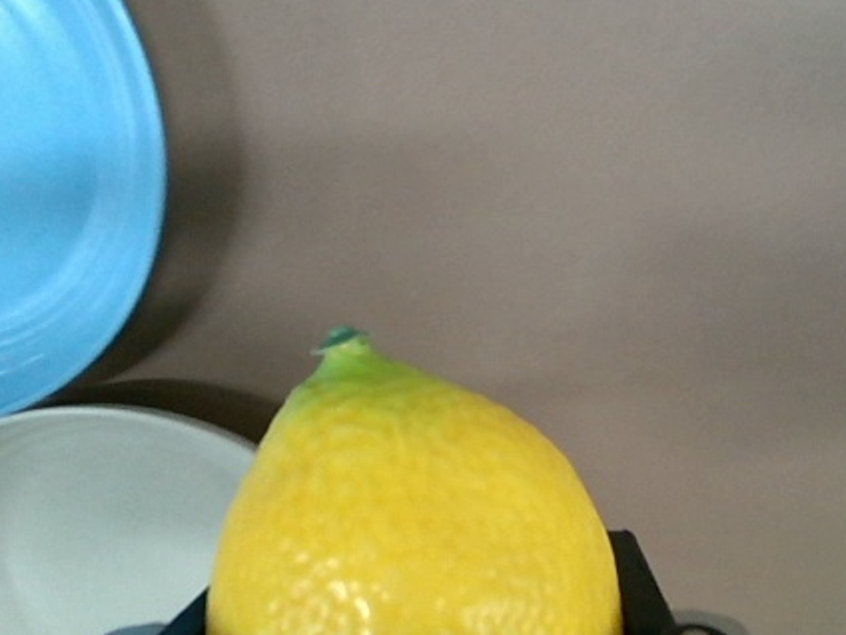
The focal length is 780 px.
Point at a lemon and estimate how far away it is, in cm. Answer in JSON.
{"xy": [416, 582], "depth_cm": 10.4}
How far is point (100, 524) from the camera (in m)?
0.284
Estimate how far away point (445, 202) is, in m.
0.240
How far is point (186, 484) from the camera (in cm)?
27.3
